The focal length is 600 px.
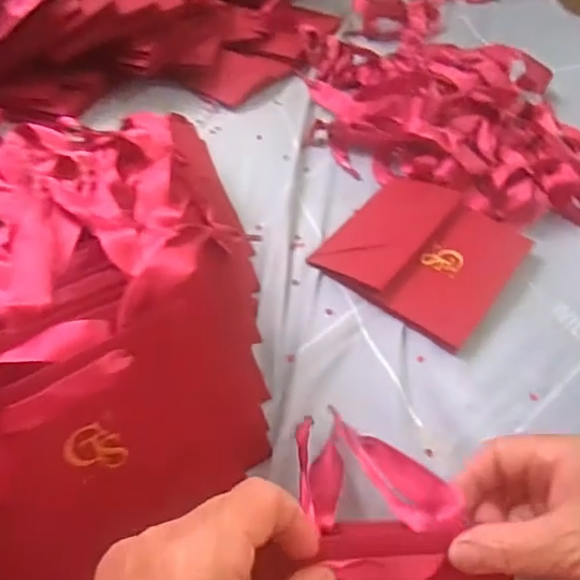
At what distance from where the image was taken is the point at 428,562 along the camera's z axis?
282 millimetres

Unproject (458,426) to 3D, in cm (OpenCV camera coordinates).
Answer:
(11.4, 9.3, 40.7)

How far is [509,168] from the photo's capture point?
0.55 meters

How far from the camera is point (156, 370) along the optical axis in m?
0.30

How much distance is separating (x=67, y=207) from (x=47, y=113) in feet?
0.81

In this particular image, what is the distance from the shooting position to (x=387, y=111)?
0.58 metres

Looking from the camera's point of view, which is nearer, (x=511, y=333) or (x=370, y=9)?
(x=511, y=333)

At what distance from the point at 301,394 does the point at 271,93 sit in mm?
380

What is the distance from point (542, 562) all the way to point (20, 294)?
282mm

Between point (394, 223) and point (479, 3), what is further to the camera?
point (479, 3)

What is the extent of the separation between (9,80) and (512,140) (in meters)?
0.51

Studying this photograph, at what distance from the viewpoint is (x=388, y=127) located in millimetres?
576

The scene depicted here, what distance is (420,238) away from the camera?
0.50 meters

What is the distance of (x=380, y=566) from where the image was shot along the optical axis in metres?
0.28

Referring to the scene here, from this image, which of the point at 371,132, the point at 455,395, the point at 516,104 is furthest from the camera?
the point at 516,104

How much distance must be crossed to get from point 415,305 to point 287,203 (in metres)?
0.15

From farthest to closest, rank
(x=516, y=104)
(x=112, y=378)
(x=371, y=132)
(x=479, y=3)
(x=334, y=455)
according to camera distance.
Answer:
(x=479, y=3)
(x=516, y=104)
(x=371, y=132)
(x=334, y=455)
(x=112, y=378)

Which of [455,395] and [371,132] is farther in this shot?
[371,132]

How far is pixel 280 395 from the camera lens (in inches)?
15.92

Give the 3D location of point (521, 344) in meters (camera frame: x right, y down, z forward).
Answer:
(0.176, 0.041, 0.454)

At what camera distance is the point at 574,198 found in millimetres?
544

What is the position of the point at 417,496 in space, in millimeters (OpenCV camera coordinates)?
(67, 110, 317)

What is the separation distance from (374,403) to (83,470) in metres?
0.20
